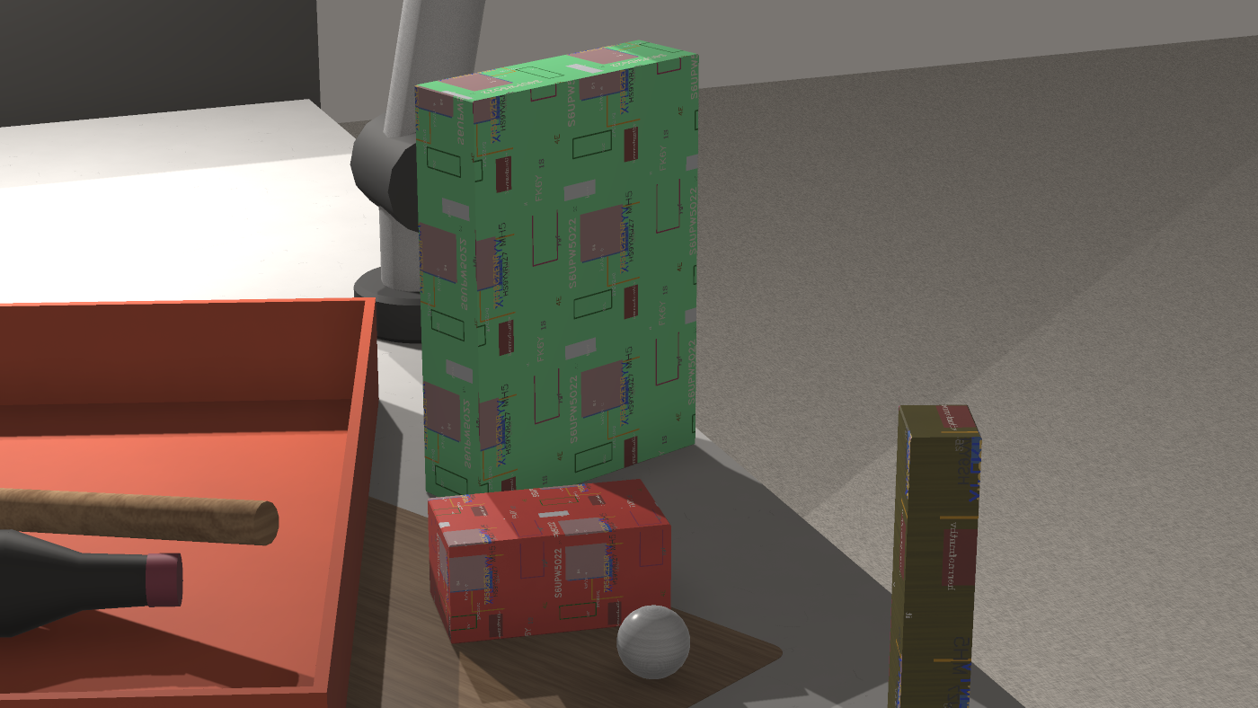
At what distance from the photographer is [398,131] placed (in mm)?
1917

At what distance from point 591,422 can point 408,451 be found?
0.138m

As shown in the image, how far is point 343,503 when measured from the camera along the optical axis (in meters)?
1.462

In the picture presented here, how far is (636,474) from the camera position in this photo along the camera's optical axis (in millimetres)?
1701

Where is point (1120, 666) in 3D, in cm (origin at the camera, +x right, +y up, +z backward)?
(65.2, -41.4, -347.5)

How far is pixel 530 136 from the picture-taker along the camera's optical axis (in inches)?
62.32

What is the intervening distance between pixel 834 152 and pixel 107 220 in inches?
150.34

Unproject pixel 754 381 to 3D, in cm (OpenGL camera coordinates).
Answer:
(21.6, -4.7, -451.2)

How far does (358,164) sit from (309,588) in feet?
1.664

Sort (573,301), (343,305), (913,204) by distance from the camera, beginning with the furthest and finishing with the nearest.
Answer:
(913,204) > (343,305) > (573,301)

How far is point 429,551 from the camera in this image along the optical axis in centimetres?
151.4

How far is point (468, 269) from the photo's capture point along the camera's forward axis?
62.44 inches

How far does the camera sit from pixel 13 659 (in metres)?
1.440

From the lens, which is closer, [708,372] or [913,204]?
[708,372]

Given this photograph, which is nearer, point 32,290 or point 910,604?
point 910,604

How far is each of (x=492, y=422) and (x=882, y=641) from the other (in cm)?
29.8

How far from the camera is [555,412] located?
165.6cm

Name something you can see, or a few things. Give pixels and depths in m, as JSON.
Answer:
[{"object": "ball", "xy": [653, 641], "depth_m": 1.400}]
